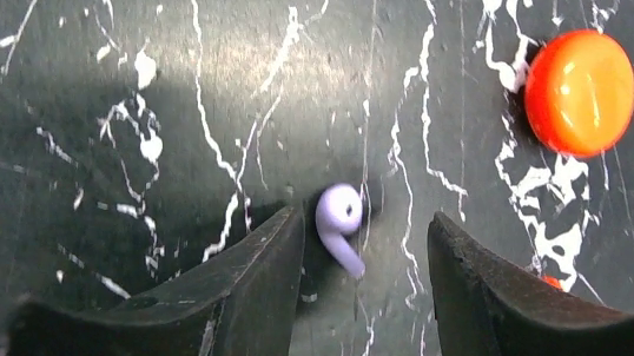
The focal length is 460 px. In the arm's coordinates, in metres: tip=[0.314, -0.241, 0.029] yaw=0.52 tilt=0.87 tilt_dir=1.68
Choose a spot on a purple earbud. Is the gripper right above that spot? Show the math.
Purple earbud: pixel (338, 208)
Going straight down, the gripper lands at: (358, 220)
Error right in the image: about -0.007 m
Error up in the image: about 0.004 m
Image right, in the arm's axes = (cos(yaw), sin(yaw)) = (cos(0.52), sin(0.52)) = (0.868, 0.497)
Image up, in the arm's axes = (-sin(yaw), cos(yaw)) = (-0.497, 0.868)
Move = error right * image right + error up * image up = -0.007 * (0.868, 0.497) + 0.004 * (-0.497, 0.868) = (-0.008, 0.000) m
Target = tip + move = (0.314, -0.241) + (-0.008, 0.000) = (0.306, -0.241) m
Length of the move = sqrt((-0.008)^2 + 0.000^2) = 0.008 m
Lined up (within 0.02 m)? 0.008 < 0.02, so yes
